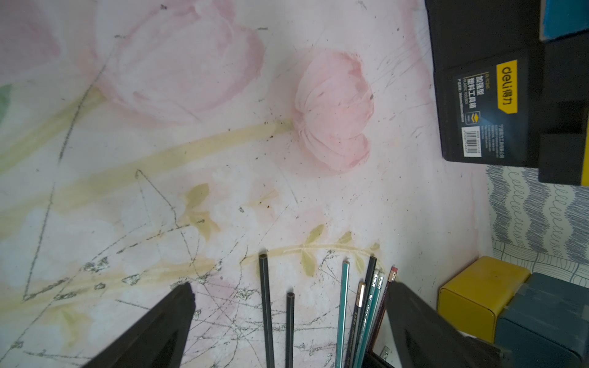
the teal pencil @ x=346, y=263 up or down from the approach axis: Down.
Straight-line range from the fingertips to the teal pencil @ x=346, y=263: 6.0 in.
